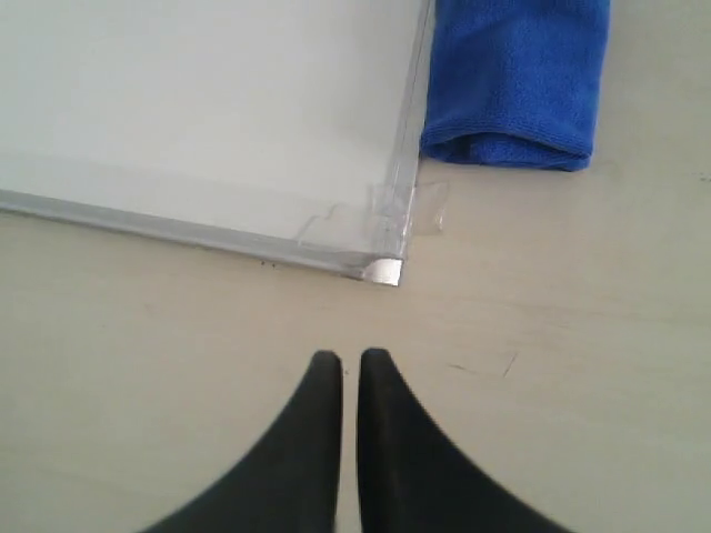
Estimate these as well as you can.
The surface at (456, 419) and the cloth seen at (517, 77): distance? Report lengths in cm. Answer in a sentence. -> The segment joining the surface at (456, 419) and the cloth seen at (517, 77) has a length of 17.0 centimetres.
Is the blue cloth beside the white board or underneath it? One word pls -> Beside
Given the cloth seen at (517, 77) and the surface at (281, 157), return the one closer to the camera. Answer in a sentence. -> In this photo, of the cloth seen at (517, 77) and the surface at (281, 157), the one closer to the camera is the cloth seen at (517, 77).
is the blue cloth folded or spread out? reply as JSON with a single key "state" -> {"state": "folded"}
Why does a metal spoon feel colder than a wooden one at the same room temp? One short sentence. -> Metal conducts heat away from your hand faster than wood does.
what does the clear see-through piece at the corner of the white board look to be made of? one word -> Plastic
